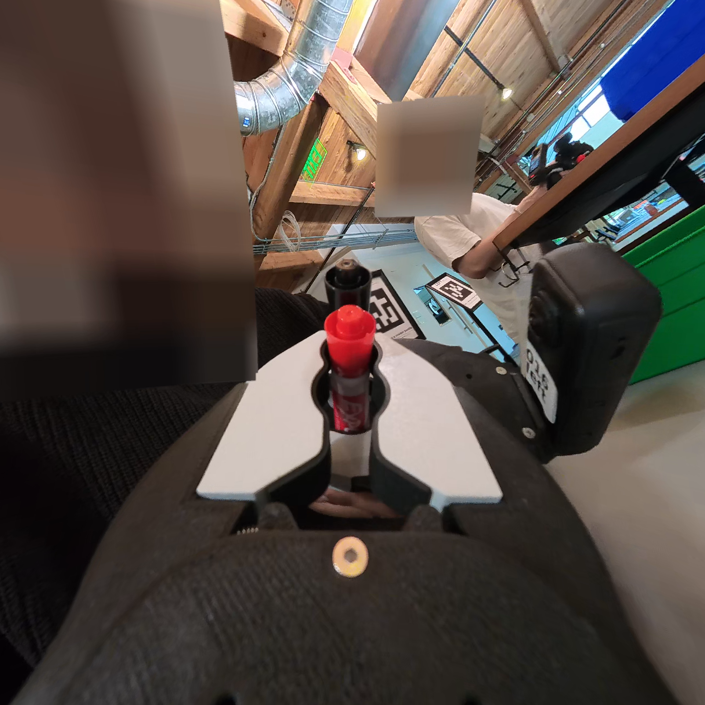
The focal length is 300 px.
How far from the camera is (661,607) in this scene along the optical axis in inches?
4.92

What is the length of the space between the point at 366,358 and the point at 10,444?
0.23 m

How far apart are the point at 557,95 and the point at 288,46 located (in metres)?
5.02

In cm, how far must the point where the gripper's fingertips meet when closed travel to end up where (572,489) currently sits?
21.3

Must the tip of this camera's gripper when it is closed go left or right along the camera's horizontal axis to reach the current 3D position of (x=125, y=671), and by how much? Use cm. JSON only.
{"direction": "left", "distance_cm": 2.9}

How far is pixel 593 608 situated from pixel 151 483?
0.09 meters

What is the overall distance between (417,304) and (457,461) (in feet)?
16.75

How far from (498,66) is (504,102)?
77.3 cm

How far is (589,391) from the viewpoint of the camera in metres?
0.12

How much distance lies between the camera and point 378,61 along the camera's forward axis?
2033mm

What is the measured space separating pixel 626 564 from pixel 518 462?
148mm

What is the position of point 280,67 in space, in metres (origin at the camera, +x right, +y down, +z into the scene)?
(-0.432, -1.713, 1.779)

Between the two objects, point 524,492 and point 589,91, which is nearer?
point 524,492

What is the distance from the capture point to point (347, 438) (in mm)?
147

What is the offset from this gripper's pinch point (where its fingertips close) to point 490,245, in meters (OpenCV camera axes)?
(0.373, -0.284, 0.655)

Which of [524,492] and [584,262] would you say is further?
[584,262]

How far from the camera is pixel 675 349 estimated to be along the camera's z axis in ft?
0.89

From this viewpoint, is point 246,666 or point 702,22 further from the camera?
point 702,22

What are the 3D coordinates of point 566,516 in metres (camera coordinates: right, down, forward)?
(0.044, 0.034, 0.061)

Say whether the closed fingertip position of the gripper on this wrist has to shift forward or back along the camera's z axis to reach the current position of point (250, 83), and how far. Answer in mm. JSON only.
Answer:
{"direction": "forward", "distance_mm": 1589}

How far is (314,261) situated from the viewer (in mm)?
4606

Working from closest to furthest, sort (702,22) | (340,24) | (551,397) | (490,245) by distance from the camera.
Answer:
(551,397), (702,22), (490,245), (340,24)

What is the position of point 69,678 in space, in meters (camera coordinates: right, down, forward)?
(-0.039, 0.045, 0.041)

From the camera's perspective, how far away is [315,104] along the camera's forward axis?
7.446 feet

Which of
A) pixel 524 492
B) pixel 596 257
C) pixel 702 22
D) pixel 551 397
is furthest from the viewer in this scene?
pixel 702 22

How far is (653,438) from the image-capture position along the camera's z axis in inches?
8.54

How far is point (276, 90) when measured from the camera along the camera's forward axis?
1.79 metres
